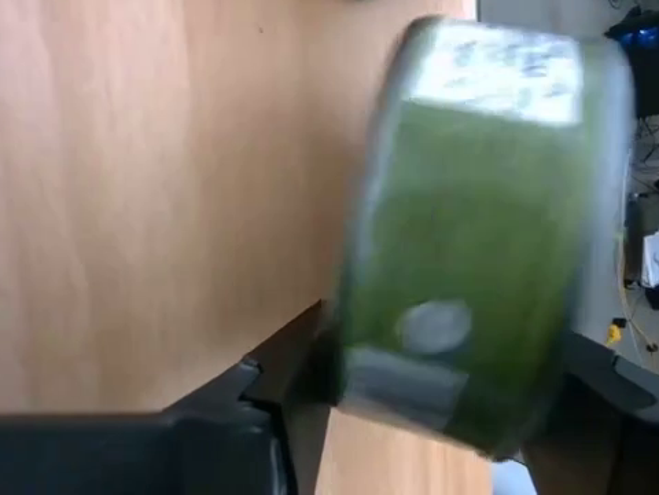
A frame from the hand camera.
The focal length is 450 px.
What distance lies between the olive-labelled can at (504, 117) and the tips of the gripper? 5.6 centimetres
